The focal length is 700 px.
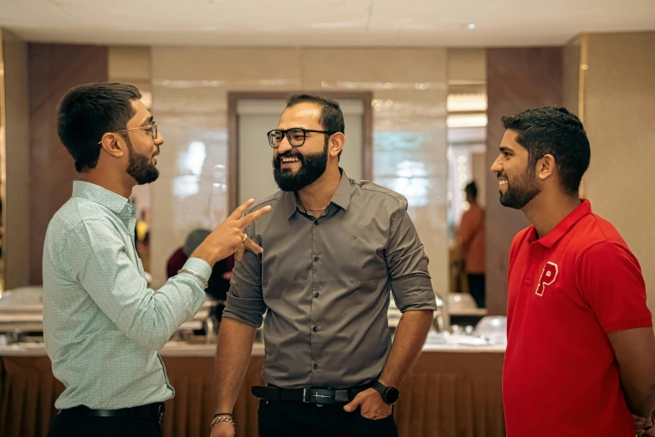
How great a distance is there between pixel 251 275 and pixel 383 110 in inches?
170

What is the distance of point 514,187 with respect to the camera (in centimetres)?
194

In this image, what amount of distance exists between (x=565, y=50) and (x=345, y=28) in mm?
2063

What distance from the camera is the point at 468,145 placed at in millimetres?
6355

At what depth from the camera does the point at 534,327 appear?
1.81 m

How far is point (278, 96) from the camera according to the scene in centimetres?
623

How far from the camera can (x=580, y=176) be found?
1919mm

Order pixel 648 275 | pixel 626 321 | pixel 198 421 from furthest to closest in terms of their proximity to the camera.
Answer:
1. pixel 648 275
2. pixel 198 421
3. pixel 626 321

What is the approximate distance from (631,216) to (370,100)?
2.40 meters

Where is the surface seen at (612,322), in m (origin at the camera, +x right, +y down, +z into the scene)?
(0.66, 0.24, 1.64)

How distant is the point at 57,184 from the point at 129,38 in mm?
1391

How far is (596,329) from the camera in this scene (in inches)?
67.4

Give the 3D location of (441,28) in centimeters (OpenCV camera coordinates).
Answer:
(89, -149, 553)

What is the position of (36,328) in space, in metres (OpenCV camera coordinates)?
(-1.78, 0.67, 4.31)

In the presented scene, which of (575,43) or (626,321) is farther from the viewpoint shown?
(575,43)

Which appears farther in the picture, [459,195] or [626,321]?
[459,195]

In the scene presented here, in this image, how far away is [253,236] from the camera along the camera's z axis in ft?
7.28

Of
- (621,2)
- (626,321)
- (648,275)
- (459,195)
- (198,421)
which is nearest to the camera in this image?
(626,321)

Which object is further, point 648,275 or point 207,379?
point 648,275

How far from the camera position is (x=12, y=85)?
19.0 ft

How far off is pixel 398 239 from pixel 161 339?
2.55 ft

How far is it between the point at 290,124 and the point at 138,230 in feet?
20.5

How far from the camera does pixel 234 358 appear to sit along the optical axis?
7.07 feet
